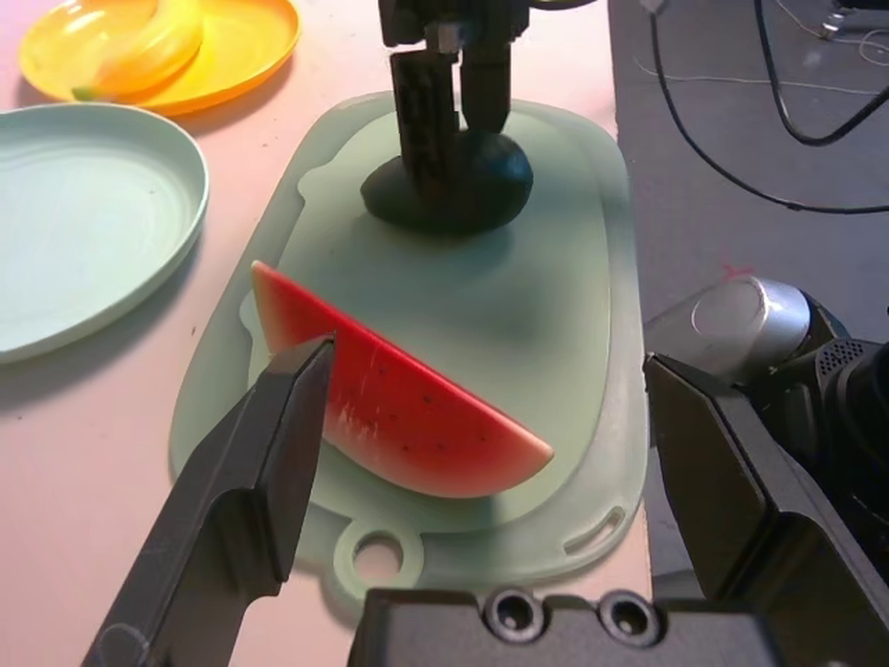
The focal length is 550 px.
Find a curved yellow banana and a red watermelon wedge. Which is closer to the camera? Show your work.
Curved yellow banana: pixel (164, 45), depth ≈ 36.5 cm
Red watermelon wedge: pixel (399, 417), depth ≈ 18.2 cm
Depths: 18.2 < 36.5
Answer: red watermelon wedge
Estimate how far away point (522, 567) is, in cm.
18.9
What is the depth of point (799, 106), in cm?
179.1
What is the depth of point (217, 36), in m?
0.41
